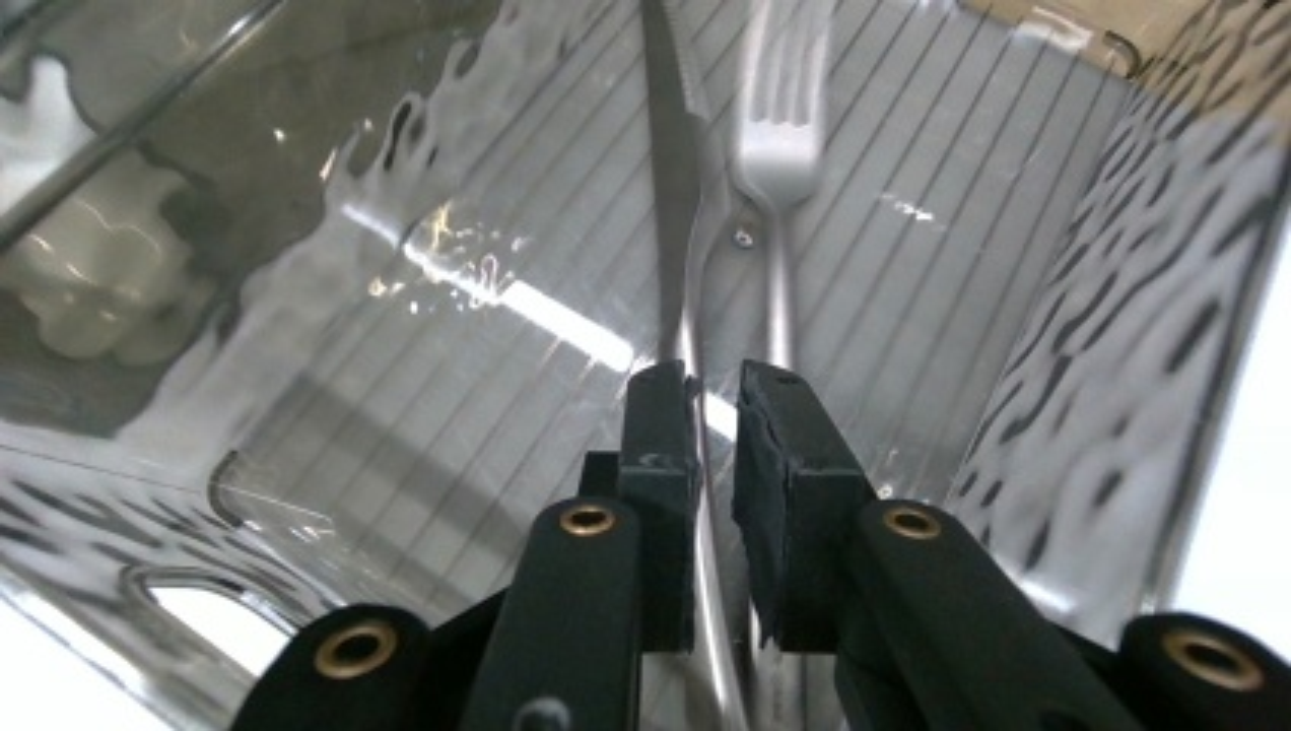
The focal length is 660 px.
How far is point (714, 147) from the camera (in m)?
0.185
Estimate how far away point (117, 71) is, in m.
0.110
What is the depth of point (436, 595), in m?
0.148
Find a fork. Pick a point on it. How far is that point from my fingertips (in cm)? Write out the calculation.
Where the fingertips would meet: pixel (697, 403), depth ≈ 11.2 cm
Fork: pixel (787, 35), depth ≈ 19.6 cm
Ahead = object depth − fingertip depth = 19.6 − 11.2 = 8.4 cm
Right of the fingertips ≈ 3.3 cm
Down from the fingertips ≈ -10.4 cm
Total distance = √(ahead² + right² + down²) = √(8.4² + 3.3² + (-10.4)²) = 13.8 cm
